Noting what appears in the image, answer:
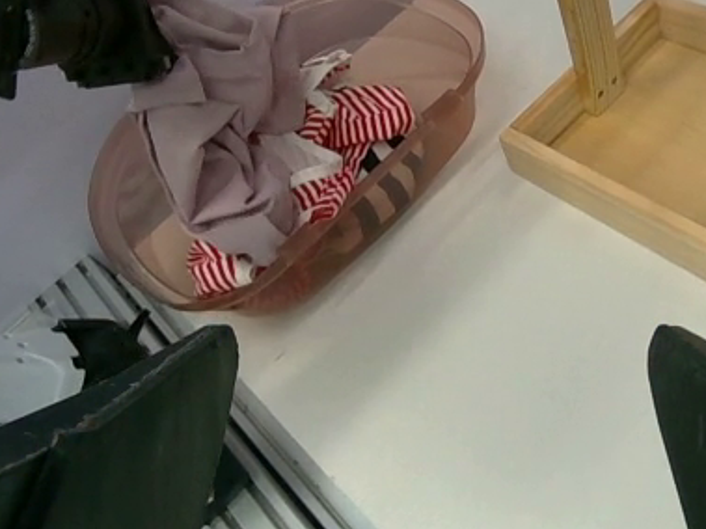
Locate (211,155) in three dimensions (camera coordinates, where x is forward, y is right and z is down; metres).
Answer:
(0.636, -0.118, -0.093)

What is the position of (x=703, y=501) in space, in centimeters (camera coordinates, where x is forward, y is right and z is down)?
(11.3, 5.7, 3.9)

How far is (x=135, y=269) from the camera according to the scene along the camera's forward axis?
0.723m

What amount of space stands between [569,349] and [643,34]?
13.80 inches

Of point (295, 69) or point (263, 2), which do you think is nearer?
point (295, 69)

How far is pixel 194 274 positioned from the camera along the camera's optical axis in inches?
26.31

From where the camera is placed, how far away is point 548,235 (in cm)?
65.8

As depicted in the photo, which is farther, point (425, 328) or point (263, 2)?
point (263, 2)

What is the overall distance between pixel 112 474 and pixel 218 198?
55.1cm

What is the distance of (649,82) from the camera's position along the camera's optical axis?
0.703 m

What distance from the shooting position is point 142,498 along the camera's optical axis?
11.0 cm

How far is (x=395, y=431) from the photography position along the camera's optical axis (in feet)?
2.016

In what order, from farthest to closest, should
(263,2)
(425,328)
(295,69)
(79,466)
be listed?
(263,2)
(295,69)
(425,328)
(79,466)

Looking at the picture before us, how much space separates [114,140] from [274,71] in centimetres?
23.9

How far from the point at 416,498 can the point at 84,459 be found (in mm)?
513

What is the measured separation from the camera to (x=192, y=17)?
23.44 inches

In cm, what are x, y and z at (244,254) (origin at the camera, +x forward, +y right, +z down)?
(64.9, -9.1, -0.9)

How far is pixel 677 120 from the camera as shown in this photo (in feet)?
2.178

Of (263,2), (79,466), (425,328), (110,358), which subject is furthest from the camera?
(263,2)

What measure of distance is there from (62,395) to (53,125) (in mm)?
357

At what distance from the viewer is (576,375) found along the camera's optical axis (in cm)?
57.1

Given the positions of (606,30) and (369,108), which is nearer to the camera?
(606,30)

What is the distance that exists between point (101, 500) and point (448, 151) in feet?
2.156
